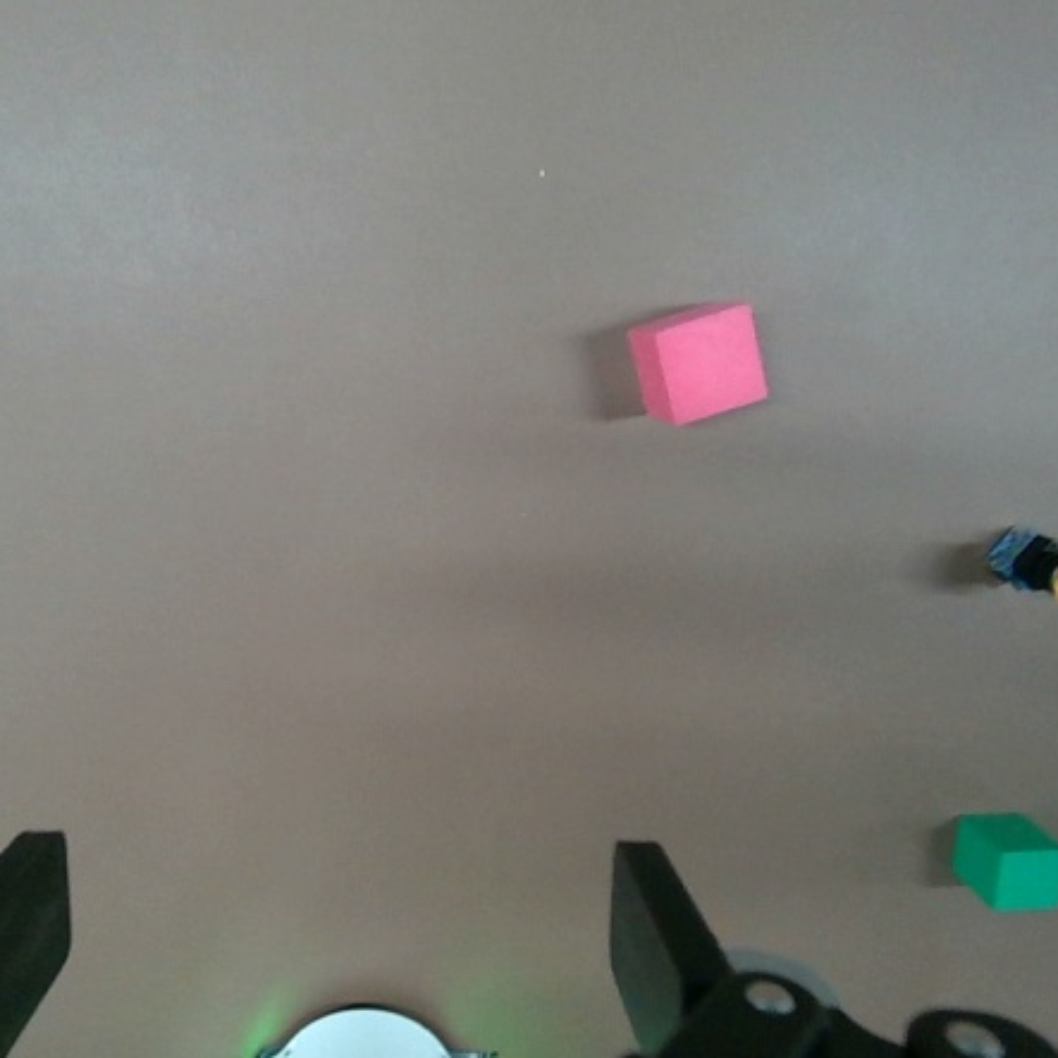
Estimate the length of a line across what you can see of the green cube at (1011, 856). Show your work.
Physical size ≈ 6.9 cm
Edge pixels: (1011, 815), (1011, 911)
Size in the image = 911 - 815 = 96 px
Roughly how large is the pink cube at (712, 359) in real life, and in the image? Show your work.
Physical size ≈ 7.4 cm
Edge pixels: (638, 379), (758, 348)
Size in the image = sqrt((758 - 638)^2 + (379 - 348)^2) = 124 px
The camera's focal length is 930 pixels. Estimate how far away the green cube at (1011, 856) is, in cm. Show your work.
Distance from the camera = focal length * physical size / size in the image = 930 * 6.9 / 96 = 66.8 cm
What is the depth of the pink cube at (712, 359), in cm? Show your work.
Distance from the camera = focal length * physical size / size in the image = 930 * 7.4 / 124 = 55.5 cm
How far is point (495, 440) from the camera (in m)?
0.627
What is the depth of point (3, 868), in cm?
13.6
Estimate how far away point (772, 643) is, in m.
0.669
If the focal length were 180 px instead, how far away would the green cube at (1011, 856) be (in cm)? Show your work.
Distance from the camera = focal length * physical size / size in the image = 180 * 6.9 / 96 = 12.9 cm
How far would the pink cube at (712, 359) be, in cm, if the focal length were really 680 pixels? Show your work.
Distance from the camera = focal length * physical size / size in the image = 680 * 7.4 / 124 = 40.6 cm
